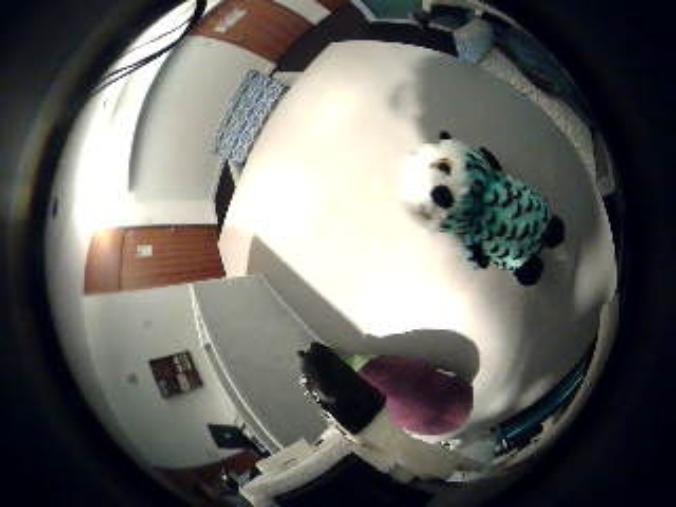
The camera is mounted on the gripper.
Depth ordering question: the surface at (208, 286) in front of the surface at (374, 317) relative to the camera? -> no
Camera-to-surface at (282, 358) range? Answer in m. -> about 0.193 m
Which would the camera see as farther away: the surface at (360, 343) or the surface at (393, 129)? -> the surface at (360, 343)
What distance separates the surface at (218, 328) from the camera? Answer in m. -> about 0.186 m
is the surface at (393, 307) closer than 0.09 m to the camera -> no
